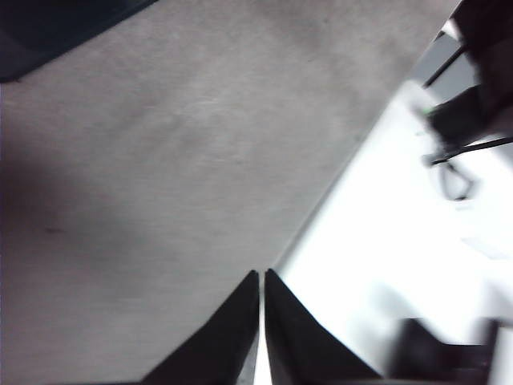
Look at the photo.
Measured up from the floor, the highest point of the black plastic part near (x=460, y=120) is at 7 cm.
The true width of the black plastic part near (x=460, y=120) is 6 cm.
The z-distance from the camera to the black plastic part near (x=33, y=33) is 30 cm.
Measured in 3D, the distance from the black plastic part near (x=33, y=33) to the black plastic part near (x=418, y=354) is 43 cm.
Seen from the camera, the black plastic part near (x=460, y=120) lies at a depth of 43 cm.
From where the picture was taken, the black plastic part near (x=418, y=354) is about 33 cm away.
